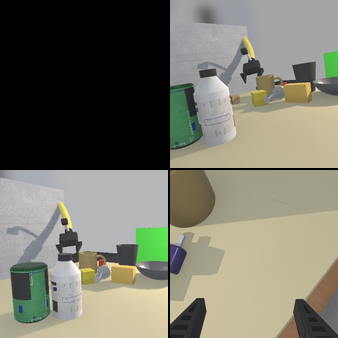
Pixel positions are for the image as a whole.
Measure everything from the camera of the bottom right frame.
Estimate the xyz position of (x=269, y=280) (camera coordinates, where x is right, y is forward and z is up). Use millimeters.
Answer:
(17, 204, -30)

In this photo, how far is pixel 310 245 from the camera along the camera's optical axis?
0.212 m

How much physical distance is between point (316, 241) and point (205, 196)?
138mm

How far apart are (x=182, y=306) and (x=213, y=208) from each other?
0.416 feet

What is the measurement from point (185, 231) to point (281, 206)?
0.126m

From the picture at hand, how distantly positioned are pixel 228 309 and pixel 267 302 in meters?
0.043

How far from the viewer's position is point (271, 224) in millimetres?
224

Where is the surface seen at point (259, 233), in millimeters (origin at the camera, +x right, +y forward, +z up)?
(7, 222, 25)

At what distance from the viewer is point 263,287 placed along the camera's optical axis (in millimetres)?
202

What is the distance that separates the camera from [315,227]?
0.717ft

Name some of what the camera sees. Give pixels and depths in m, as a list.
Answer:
- mug [171, 193]: 0.172 m

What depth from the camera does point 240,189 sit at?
0.801 feet

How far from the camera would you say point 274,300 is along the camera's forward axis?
7.74 inches

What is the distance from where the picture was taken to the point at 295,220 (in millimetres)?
223

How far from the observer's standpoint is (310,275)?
0.202 meters
